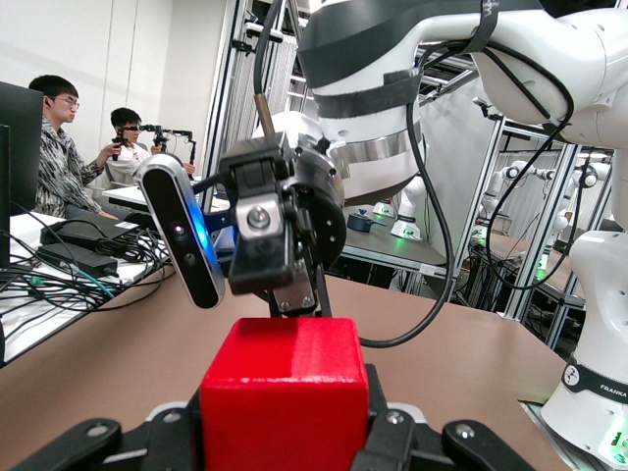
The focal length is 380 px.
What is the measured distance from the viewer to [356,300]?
1.225 metres

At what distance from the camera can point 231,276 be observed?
148 mm

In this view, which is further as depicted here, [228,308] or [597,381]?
[228,308]

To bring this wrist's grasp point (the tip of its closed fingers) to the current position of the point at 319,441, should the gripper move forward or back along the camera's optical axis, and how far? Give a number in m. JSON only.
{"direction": "back", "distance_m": 0.047}

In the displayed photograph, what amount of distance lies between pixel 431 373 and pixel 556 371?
0.433m

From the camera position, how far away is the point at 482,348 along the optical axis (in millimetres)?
1066

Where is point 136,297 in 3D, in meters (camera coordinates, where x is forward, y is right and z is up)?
(0.896, -0.427, -0.137)

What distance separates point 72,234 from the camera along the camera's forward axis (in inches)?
39.65

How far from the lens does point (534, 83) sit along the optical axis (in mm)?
380

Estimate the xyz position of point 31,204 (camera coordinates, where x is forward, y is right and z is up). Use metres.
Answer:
(1.012, -0.766, 0.095)

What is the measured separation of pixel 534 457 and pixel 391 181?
1.989ft

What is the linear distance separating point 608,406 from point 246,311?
2.520ft

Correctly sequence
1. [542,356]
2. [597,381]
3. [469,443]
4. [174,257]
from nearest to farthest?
[469,443], [174,257], [597,381], [542,356]

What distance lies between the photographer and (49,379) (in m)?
0.571

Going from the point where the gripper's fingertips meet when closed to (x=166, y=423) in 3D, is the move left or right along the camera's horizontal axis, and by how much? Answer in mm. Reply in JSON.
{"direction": "left", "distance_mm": 34}

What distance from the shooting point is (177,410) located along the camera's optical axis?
0.389 ft

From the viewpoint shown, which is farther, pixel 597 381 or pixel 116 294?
pixel 116 294

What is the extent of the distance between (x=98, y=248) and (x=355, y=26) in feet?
3.135

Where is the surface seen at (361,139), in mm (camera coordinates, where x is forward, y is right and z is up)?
(342, 40, 90)

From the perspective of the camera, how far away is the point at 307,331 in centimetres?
14.9

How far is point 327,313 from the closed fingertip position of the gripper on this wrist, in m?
0.093

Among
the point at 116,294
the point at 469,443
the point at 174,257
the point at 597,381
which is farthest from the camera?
the point at 116,294

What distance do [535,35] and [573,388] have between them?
666 millimetres

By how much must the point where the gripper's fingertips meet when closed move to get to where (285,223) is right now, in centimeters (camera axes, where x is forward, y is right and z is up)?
(0.1, -0.4, 6.9)

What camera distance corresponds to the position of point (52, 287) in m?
0.793

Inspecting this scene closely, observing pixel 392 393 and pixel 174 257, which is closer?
pixel 174 257

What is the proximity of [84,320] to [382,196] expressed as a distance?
0.679 metres
